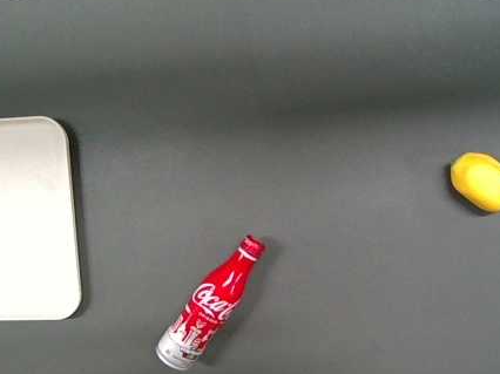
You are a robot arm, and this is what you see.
[INFO] the Coca-Cola bottle at (210, 305) longest dimension: 19.2cm.
[INFO] the Coca-Cola bottle at (210, 305) grip opening: 5.2cm.
[INFO] the Coca-Cola bottle at (210, 305) range from camera: 54.6cm.
